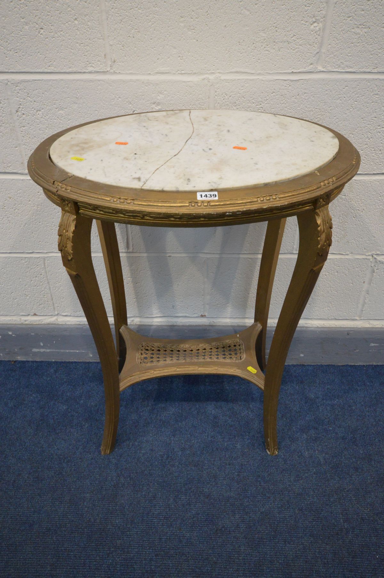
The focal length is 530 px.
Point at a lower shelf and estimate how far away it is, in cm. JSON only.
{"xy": [190, 356], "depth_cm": 142.1}
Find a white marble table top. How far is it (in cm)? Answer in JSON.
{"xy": [195, 149], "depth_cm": 104.7}
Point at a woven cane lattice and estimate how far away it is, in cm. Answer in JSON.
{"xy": [190, 352], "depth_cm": 143.9}
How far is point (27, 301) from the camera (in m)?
1.618
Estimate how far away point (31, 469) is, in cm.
135.5
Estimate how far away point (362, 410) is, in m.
1.508
